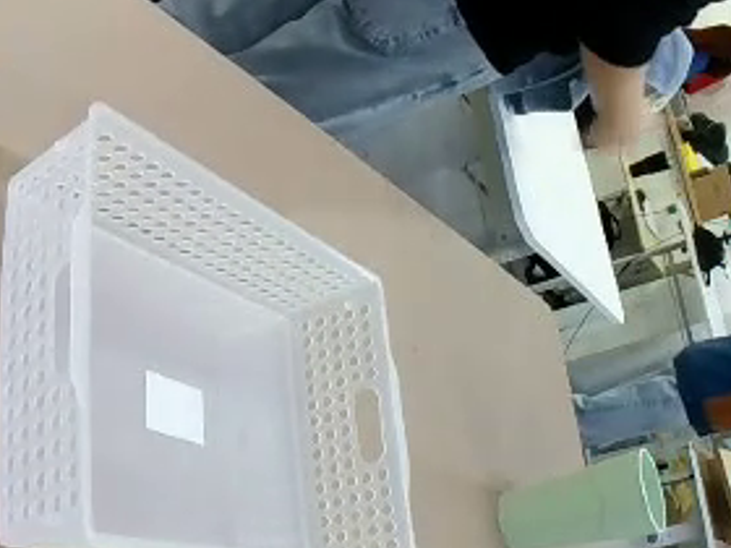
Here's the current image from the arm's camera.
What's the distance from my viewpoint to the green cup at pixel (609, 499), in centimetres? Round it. Approximately 92cm
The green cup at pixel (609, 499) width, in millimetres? Approximately 72mm
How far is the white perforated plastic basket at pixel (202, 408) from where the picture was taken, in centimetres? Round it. Approximately 56cm
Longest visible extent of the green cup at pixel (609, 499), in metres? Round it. Approximately 0.17m
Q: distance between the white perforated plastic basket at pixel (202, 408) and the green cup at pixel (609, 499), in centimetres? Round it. Approximately 49cm
